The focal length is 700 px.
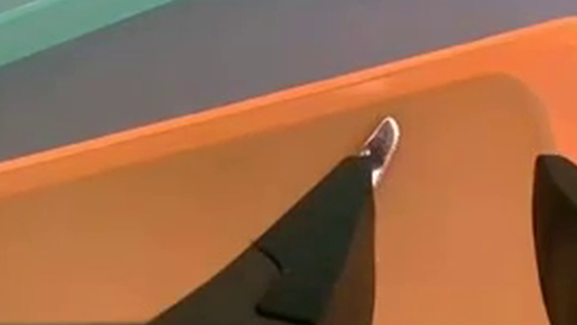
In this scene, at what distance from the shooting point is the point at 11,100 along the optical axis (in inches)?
8.96

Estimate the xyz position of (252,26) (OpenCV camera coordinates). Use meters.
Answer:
(-0.011, -0.043, 0.223)

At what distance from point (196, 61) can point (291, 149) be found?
0.041m

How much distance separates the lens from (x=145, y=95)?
0.226 m

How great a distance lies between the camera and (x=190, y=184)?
0.224 m

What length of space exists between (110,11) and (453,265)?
13.3cm

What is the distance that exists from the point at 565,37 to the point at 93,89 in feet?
0.468

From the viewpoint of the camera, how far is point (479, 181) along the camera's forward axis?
221mm

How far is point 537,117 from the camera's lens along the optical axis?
21.9cm

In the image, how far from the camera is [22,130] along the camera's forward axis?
0.228 metres

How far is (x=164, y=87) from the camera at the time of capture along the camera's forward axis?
22.5 centimetres

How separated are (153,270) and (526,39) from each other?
13.2 cm

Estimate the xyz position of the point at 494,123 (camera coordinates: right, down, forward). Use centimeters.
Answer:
(6.6, -1.2, 22.0)

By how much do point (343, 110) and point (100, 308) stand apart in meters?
0.096

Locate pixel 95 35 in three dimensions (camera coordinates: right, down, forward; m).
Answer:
(-0.060, -0.040, 0.226)

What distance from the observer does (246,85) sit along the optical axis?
22.4 centimetres

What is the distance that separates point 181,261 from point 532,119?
0.119 metres

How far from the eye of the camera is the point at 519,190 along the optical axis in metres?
0.221
